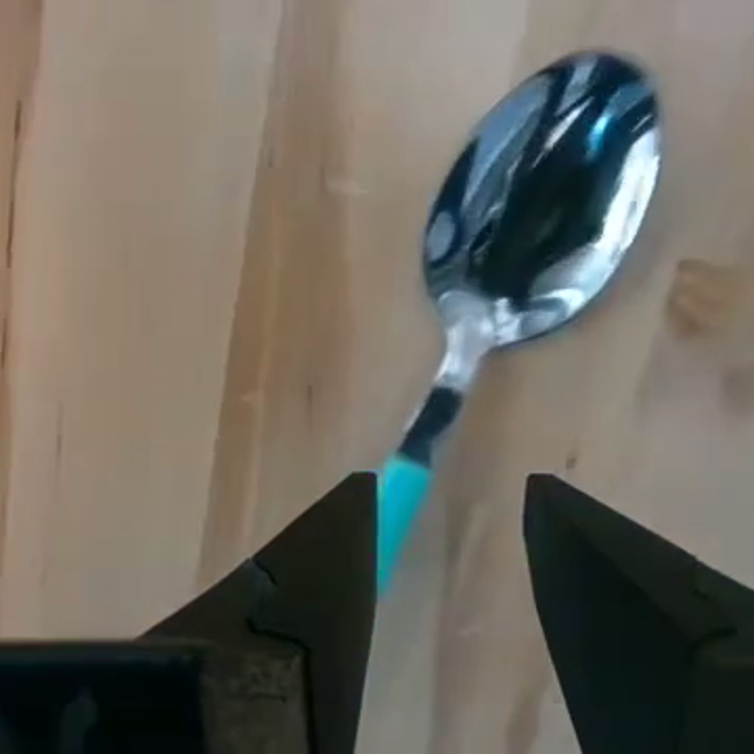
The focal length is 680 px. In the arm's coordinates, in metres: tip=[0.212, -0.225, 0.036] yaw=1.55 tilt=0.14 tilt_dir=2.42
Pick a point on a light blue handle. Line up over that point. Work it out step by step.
Light blue handle: at (401, 478)
Going straight down, the gripper lands at: (422, 428)
Error right in the picture: about -0.005 m
Error up in the picture: about -0.010 m
Picture right, in the arm's axes = (cos(yaw), sin(yaw)) = (cos(1.55), sin(1.55)) = (0.021, 1.000)
Picture up, in the arm's axes = (-sin(yaw), cos(yaw)) = (-1.000, 0.021)
Move = error right * picture right + error up * picture up = -0.005 * (0.021, 1.000) + (-0.010) * (-1.000, 0.021) = (0.010, -0.005) m
Target = tip + move = (0.212, -0.225) + (0.010, -0.005) = (0.222, -0.230) m
Length of the move = sqrt(0.010^2 + (-0.005)^2) = 0.011 m
Lined up before the move (within 0.02 m)? 0.011 < 0.02, so yes
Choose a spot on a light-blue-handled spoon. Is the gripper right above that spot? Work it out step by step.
Light-blue-handled spoon: at (545, 191)
Going straight down, the gripper lands at: (422, 428)
Error right in the picture: about 0.022 m
Error up in the picture: about 0.049 m
Picture right, in the arm's axes = (cos(yaw), sin(yaw)) = (cos(1.55), sin(1.55)) = (0.021, 1.000)
Picture up, in the arm's axes = (-sin(yaw), cos(yaw)) = (-1.000, 0.021)
Move = error right * picture right + error up * picture up = 0.022 * (0.021, 1.000) + 0.049 * (-1.000, 0.021) = (-0.049, 0.023) m
Target = tip + move = (0.212, -0.225) + (-0.049, 0.023) = (0.163, -0.202) m
Length of the move = sqrt((-0.049)^2 + 0.023^2) = 0.054 m
Lined up (within 0.02 m)? 0.054 >= 0.02, so no
